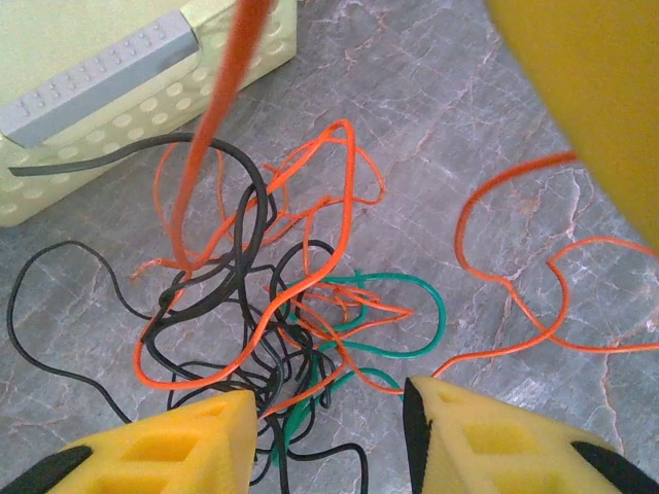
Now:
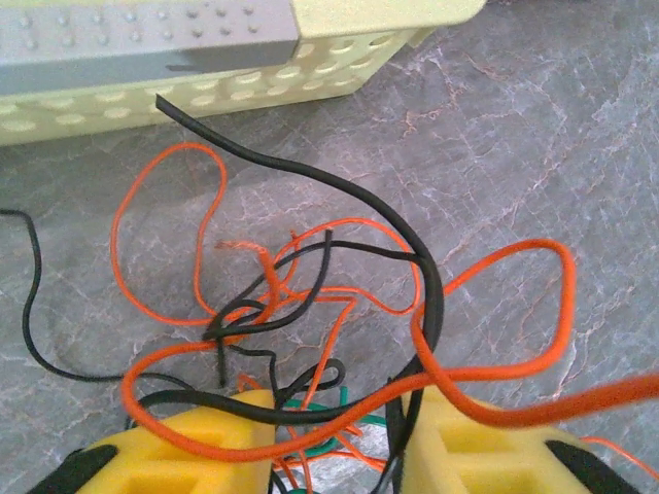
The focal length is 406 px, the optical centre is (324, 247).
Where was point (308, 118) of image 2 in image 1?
[268, 89]
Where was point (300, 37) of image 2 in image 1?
[191, 28]
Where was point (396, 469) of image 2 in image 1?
on the gripper
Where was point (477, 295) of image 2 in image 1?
[457, 169]
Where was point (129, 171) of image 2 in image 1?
[161, 172]
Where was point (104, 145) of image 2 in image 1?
[141, 162]
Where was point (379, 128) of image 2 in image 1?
[325, 72]
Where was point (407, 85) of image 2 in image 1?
[338, 31]
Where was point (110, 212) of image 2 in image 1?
[158, 202]
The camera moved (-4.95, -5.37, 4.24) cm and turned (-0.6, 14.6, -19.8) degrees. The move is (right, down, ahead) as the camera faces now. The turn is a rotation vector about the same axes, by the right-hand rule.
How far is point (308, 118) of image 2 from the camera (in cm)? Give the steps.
Same point in image 1: (268, 89)
Lens distortion: small
Without the rotation = (268, 89) rotated by (0.6, -14.6, 19.8) degrees = (221, 47)
Shift in x = 221 − 308 = -87 px
Pixels from centre = 221 − 324 = -103 px
Depth = (focal length × move right − pixels from centre × move ahead) / shift = (406 × (-4.95) − (-103) × 4.24) / (-87) = (-2009.7 − (-436.72)) / (-87) = -1572.98 / (-87) = 18.1 cm
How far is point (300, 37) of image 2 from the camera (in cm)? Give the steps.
Same point in image 1: (191, 28)
Lens distortion: small
Without the rotation = (191, 28) rotated by (0.6, -14.6, 19.8) degrees = (162, -54)
Shift in x = 162 − 300 = -138 px
Pixels from centre = 162 − 324 = -162 px
Depth = (focal length × move right − pixels from centre × move ahead) / shift = (406 × (-4.95) − (-162) × 4.24) / (-138) = (-2009.7 − (-686.88)) / (-138) = -1322.82 / (-138) = 9.6 cm
